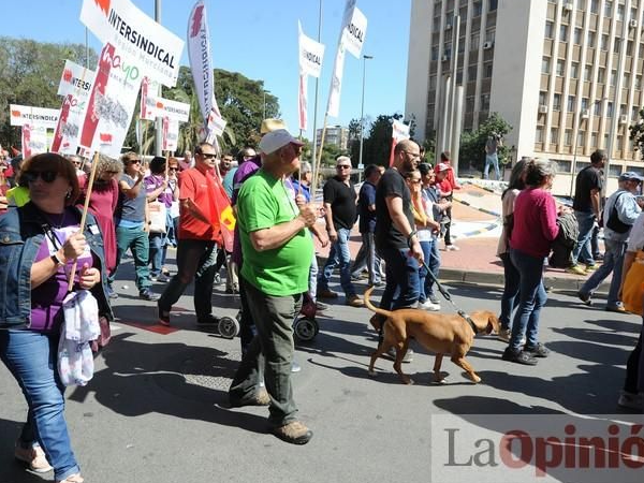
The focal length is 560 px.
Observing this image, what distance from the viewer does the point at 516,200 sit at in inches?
210

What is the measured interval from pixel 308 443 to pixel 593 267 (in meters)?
8.77

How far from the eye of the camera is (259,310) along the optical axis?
3514 millimetres

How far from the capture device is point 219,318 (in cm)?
627

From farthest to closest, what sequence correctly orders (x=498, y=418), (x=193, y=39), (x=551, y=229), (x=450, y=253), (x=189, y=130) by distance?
1. (x=189, y=130)
2. (x=450, y=253)
3. (x=193, y=39)
4. (x=551, y=229)
5. (x=498, y=418)

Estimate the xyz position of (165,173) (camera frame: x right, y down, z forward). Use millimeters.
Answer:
(-2241, -978, 7980)

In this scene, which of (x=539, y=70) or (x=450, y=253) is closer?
(x=450, y=253)

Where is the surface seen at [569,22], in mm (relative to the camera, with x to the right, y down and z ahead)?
(25019, -22195, 56251)

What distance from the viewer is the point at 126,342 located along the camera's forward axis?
540cm

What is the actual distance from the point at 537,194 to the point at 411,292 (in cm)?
145

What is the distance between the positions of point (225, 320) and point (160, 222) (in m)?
2.94

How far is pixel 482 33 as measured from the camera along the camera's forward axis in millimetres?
59439

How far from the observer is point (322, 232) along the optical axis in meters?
5.43

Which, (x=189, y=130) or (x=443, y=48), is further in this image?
(x=443, y=48)

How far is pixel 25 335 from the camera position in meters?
2.69

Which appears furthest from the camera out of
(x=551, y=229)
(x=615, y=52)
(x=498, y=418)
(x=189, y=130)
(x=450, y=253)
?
(x=615, y=52)

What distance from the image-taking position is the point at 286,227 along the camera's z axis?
335cm

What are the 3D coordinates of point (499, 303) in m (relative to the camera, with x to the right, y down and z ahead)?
(2.56, 0.89, 8.01)

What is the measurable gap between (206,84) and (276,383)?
3623mm

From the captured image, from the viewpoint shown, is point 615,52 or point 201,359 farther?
point 615,52

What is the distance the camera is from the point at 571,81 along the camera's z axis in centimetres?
5678

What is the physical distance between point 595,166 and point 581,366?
5.29 meters

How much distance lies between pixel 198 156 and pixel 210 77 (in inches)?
32.9
